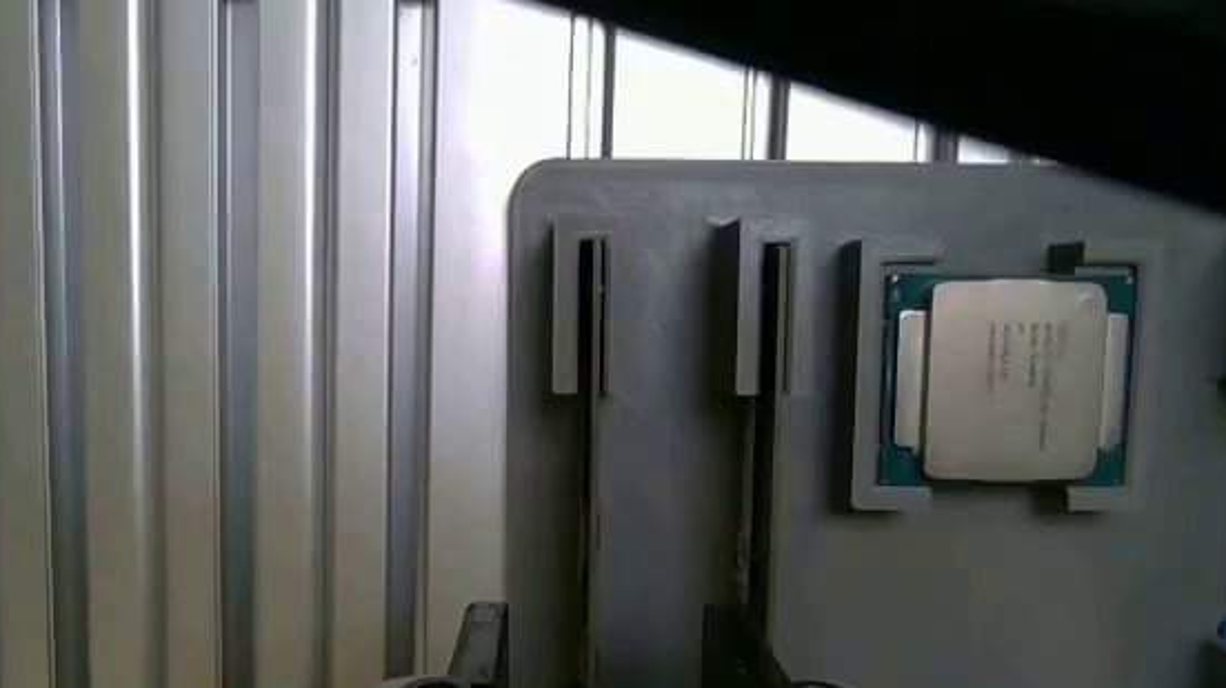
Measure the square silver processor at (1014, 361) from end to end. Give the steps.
Real size ≈ 4.2 cm
Edge pixels: (1009, 480), (1019, 280)
Size in pixels = √((1019 − 1009)² + (480 − 280)²) = 200 px
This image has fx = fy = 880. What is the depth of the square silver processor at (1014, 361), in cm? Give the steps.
Depth = focal length × real size ÷ size in pixels = 880 × 4.2 ÷ 200 = 18.5 cm
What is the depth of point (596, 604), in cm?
19.4
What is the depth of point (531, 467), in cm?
19.9
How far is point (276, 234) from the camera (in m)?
0.201
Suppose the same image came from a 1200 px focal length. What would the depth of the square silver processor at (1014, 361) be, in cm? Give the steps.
Depth = focal length × real size ÷ size in pixels = 1200 × 4.2 ÷ 200 = 25.2 cm
